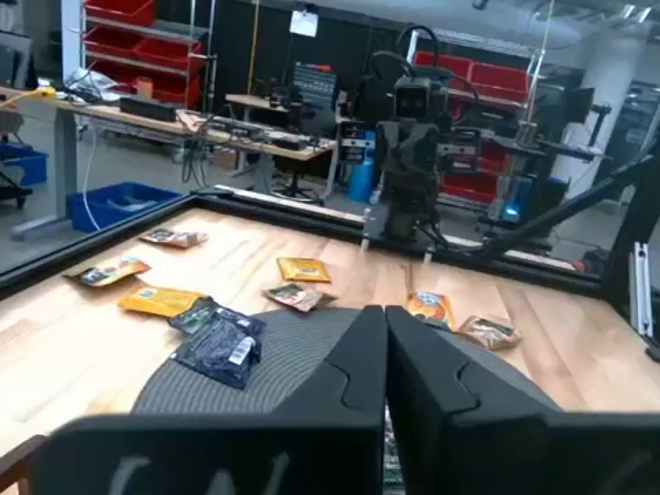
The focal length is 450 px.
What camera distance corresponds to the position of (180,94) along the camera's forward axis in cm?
509.3

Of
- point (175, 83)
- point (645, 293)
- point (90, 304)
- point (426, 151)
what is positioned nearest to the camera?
point (90, 304)

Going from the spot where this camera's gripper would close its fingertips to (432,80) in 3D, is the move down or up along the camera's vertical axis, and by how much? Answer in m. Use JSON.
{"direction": "up", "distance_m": 0.249}

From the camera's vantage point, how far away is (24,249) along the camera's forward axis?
8.327 ft

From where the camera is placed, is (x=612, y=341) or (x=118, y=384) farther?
(x=612, y=341)

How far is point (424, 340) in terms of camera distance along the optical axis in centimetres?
8.4

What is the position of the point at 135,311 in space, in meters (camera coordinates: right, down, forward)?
(-0.194, 0.064, 0.450)

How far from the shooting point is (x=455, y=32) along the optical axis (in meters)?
4.520

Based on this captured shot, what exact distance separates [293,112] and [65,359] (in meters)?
3.767

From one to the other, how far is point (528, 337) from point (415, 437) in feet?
1.752

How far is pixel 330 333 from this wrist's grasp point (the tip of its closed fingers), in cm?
37.2

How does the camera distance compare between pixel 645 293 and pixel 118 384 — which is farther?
pixel 645 293

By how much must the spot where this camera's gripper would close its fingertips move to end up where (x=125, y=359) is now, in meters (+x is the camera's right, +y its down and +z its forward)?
(-0.186, 0.075, 0.271)

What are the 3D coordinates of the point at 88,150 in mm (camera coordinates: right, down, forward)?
(-2154, -866, 4032)

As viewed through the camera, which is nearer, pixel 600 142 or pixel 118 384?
pixel 118 384

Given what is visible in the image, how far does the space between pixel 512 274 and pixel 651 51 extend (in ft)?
14.905

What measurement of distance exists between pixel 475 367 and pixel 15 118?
3625 millimetres

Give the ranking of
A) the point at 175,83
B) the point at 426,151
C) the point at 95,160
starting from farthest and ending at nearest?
the point at 175,83, the point at 95,160, the point at 426,151

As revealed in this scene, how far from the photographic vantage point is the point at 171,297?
0.478 metres

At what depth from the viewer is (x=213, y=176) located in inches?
150.02

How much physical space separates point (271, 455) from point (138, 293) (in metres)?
0.476

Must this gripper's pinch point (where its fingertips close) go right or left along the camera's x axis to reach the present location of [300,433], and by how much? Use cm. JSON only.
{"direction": "left", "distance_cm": 1.6}

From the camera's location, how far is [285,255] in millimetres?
667

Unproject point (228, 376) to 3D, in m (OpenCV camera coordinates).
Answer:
(-0.084, 0.107, 0.371)

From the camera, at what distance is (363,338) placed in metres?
0.085

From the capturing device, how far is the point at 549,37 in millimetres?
4197

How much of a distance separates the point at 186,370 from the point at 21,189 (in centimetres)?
341.6
